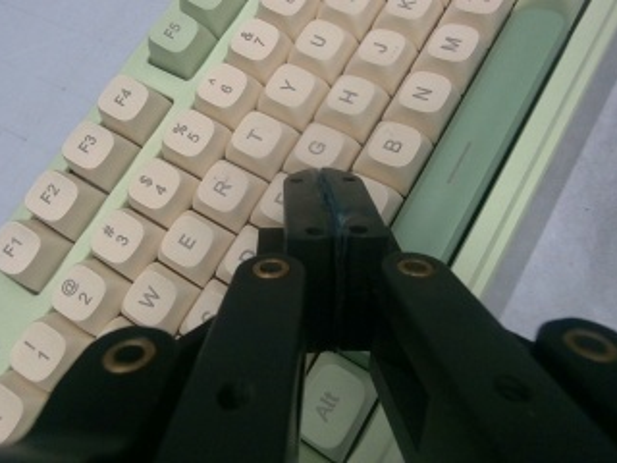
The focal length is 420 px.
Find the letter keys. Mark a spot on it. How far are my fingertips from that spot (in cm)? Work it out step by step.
Where the fingertips would meet: pixel (315, 213), depth ~ 10.8 cm
Letter keys: pixel (261, 145), depth ~ 14.5 cm
Ahead = object depth - fingertip depth = 14.5 - 10.8 = 3.7 cm
Right of the fingertips ~ -1.7 cm
Down from the fingertips ~ -2.5 cm
Straight-line distance = sqrt(ahead**2 + right**2 + down**2) = sqrt(3.7**2 + (-1.7)**2 + (-2.5)**2) = 4.8 cm
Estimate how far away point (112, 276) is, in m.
0.132
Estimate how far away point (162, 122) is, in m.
0.162
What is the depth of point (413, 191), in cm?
13.7
